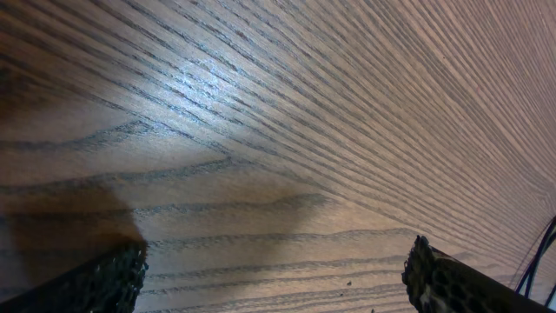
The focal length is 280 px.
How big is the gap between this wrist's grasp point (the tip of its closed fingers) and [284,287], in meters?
0.054

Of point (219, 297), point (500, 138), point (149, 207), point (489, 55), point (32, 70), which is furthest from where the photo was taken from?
point (500, 138)

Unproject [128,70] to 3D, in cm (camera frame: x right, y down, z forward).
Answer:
(-4.5, -2.6, 8.4)

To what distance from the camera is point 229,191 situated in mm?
111

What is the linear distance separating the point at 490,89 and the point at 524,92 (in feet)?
0.170

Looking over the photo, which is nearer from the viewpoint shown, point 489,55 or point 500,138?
point 489,55

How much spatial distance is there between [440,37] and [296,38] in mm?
93

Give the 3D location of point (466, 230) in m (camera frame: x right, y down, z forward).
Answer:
(0.151, 0.059, 0.225)

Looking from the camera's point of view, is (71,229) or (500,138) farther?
(500,138)

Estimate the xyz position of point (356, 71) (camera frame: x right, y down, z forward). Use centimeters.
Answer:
(3.5, -3.9, 12.8)

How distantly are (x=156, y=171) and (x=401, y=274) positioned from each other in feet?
0.576

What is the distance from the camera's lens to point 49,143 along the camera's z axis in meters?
0.079

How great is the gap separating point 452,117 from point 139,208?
7.09 inches

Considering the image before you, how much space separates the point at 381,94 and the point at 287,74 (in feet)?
0.181

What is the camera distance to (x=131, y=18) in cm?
8.1

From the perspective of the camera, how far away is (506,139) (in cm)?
22.1

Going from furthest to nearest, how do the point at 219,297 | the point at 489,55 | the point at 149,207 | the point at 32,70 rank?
the point at 489,55 → the point at 219,297 → the point at 149,207 → the point at 32,70

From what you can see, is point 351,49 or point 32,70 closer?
point 32,70

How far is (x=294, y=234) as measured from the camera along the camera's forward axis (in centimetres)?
13.4

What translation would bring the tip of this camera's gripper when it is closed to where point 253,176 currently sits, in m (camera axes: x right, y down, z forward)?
(-0.009, -0.026, 0.020)

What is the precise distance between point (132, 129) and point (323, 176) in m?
0.083

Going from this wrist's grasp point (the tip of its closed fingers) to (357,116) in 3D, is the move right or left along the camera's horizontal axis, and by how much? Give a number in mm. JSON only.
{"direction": "right", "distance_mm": 39}

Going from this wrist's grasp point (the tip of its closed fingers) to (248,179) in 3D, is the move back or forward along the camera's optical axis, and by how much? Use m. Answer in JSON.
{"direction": "forward", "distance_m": 0.019}

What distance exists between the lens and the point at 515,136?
0.227m

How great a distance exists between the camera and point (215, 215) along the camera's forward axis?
111mm

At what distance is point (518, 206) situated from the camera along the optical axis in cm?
26.8

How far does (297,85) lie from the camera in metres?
0.114
